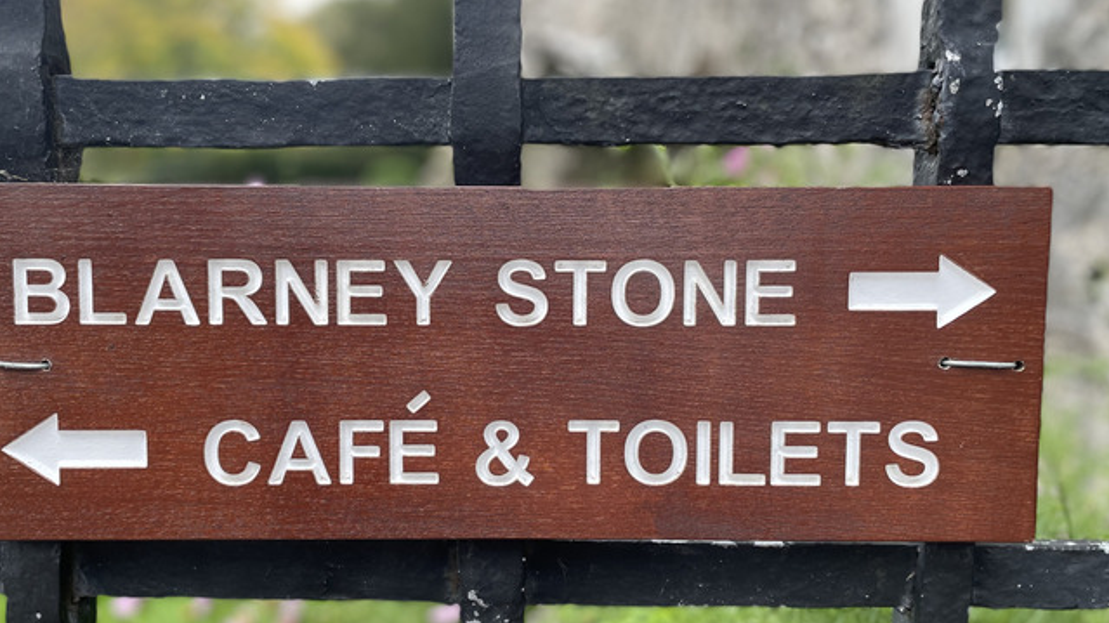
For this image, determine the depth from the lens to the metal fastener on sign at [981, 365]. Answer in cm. 55.0 centimetres
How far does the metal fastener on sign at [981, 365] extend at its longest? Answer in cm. 3.6 centimetres
